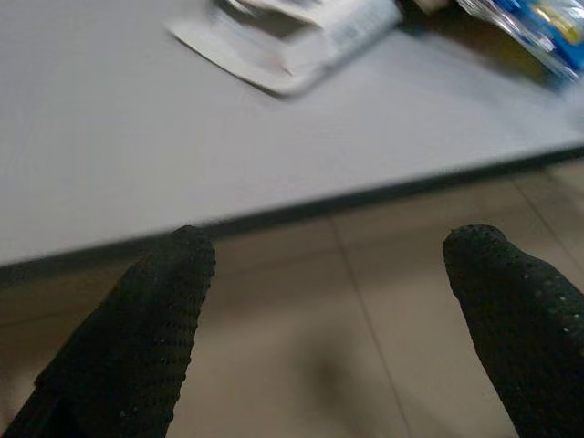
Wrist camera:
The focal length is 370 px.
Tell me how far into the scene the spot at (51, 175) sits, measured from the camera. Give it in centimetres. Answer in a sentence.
From where the picture was taken, the spot at (51, 175) is about 16 centimetres away.
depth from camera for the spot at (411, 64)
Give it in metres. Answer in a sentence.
In this image, the depth of the spot at (411, 64) is roughly 0.19 metres.
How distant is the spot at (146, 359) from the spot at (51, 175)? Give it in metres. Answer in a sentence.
The spot at (51, 175) and the spot at (146, 359) sit about 0.13 metres from each other.
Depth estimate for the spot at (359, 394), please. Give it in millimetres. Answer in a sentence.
The distance from the camera to the spot at (359, 394) is 785 millimetres.
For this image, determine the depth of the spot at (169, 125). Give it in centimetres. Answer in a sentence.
The spot at (169, 125) sits 17 centimetres from the camera.
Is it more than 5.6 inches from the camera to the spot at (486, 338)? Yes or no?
no
